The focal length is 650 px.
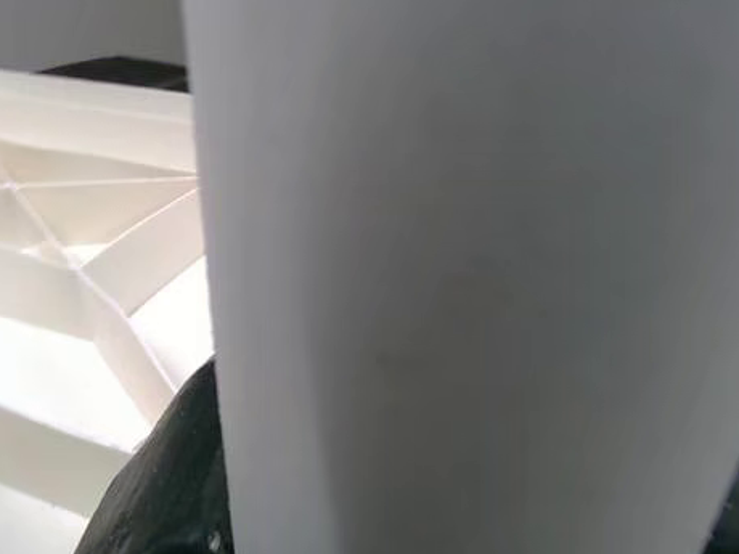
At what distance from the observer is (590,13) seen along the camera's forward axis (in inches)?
1.73

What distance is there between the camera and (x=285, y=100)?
0.051 metres

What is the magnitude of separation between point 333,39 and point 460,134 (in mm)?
12

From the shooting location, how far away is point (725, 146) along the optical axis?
0.047 meters

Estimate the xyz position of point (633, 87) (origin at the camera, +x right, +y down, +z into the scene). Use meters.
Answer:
(0.018, -0.013, 0.045)

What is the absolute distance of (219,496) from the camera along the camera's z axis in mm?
60

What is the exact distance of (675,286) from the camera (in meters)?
0.051

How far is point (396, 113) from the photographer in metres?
0.048

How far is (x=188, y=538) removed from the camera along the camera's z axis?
0.185ft

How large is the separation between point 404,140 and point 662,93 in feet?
0.059

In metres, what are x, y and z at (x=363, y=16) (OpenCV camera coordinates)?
(0.000, -0.018, 0.046)

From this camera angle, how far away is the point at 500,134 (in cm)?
4.7

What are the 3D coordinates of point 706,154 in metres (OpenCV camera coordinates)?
(0.024, -0.009, 0.047)

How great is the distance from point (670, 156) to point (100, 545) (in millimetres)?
58

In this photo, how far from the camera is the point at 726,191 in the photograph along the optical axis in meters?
0.048
